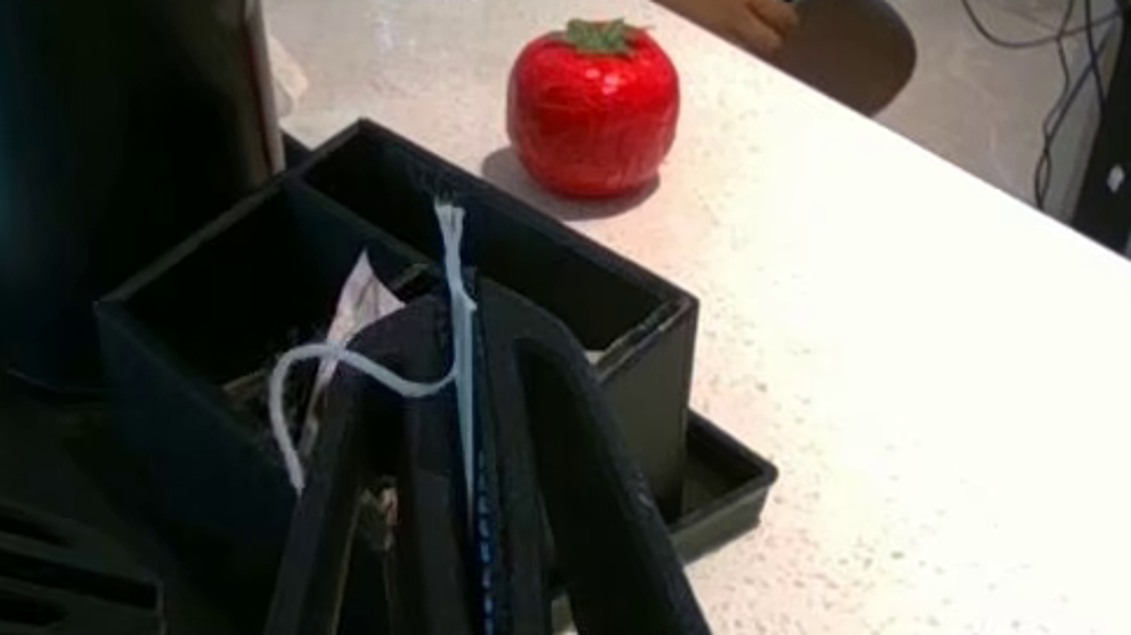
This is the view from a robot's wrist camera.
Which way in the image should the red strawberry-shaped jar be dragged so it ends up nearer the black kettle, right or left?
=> Left
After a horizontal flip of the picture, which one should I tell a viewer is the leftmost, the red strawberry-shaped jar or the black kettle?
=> The red strawberry-shaped jar
